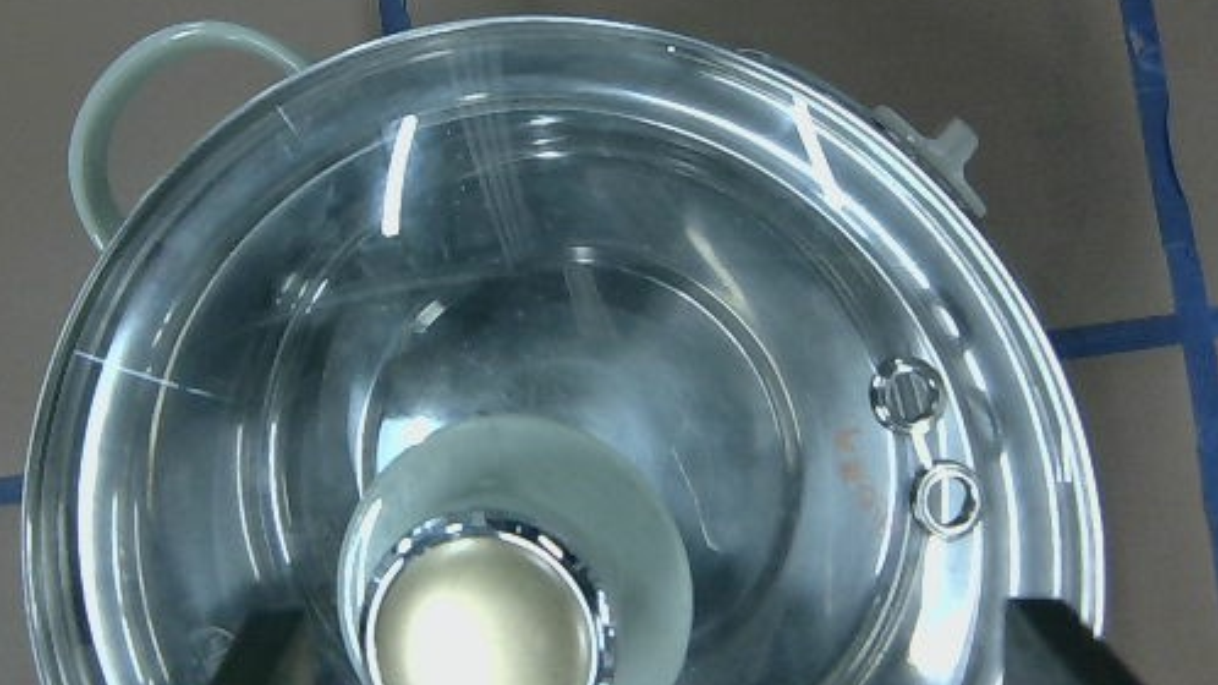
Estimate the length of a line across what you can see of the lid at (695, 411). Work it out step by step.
Actual size ~ 23.4 cm
Endpoints: (40, 411), (1072, 411)
Apparent size = 1072 - 40 = 1032 px
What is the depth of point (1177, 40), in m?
0.36
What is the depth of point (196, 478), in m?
0.30
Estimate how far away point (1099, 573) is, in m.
0.24
